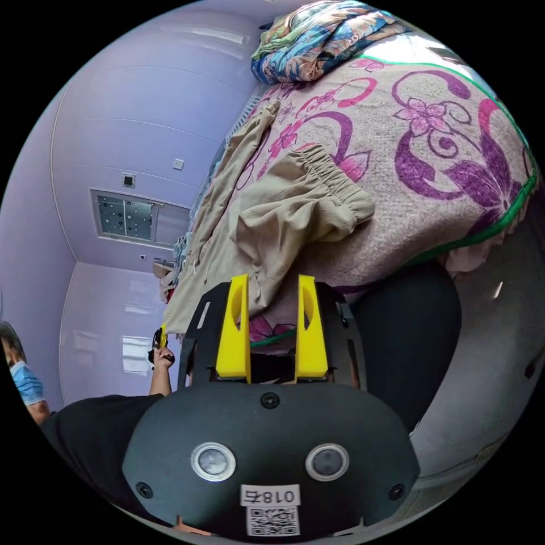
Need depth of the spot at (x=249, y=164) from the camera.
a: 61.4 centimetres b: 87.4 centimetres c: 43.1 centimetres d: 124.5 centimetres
c
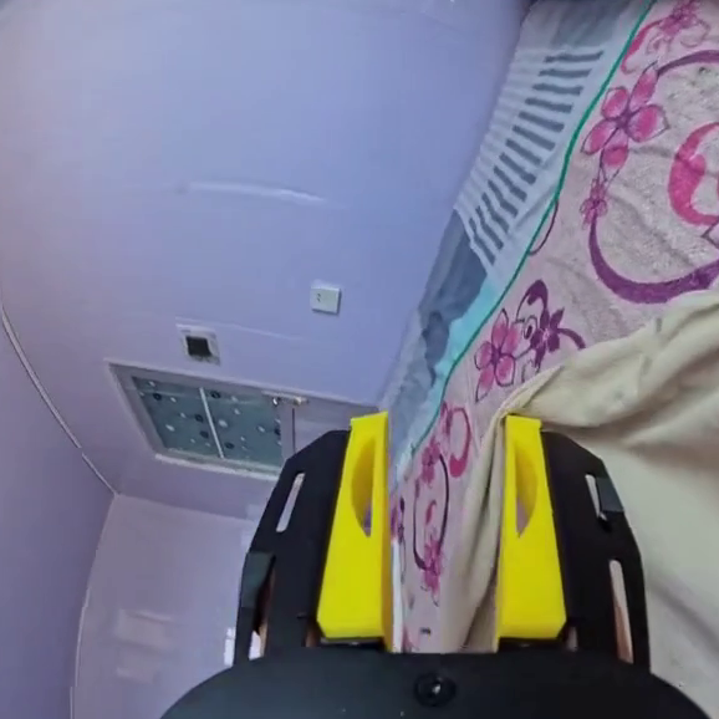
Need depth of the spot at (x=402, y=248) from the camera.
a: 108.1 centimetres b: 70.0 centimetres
a
